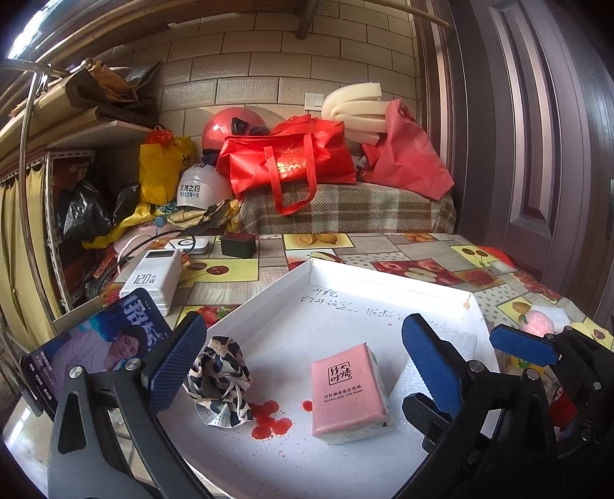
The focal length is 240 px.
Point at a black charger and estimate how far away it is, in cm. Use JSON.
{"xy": [238, 244], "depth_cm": 44.5}
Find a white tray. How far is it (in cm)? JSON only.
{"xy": [383, 276], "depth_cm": 30.6}
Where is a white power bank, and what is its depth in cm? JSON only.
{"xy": [153, 278], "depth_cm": 26.6}
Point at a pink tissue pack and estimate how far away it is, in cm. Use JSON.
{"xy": [348, 388], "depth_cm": 14.1}
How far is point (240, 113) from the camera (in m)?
0.684
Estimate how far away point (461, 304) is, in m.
0.261
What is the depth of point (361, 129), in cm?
71.4
